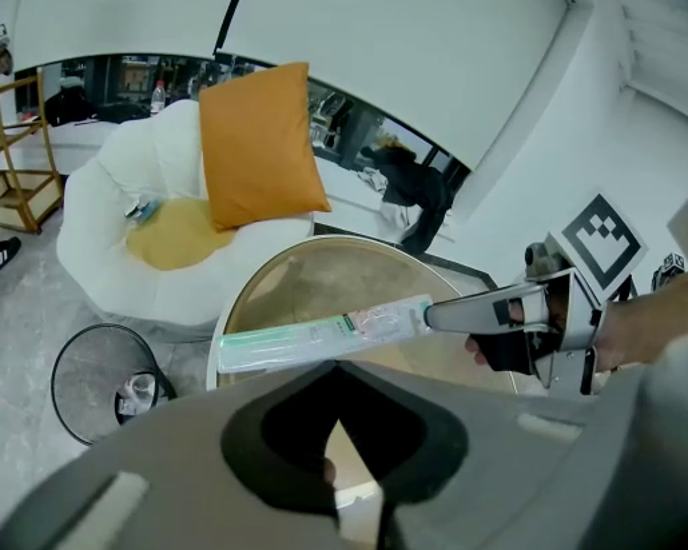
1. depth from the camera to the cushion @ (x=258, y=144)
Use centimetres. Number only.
48.0
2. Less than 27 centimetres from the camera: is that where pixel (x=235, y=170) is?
No
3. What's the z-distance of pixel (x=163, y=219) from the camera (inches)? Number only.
20.0
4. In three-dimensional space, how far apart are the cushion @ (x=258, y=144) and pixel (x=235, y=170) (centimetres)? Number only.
10.1
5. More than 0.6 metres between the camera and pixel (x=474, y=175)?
Yes
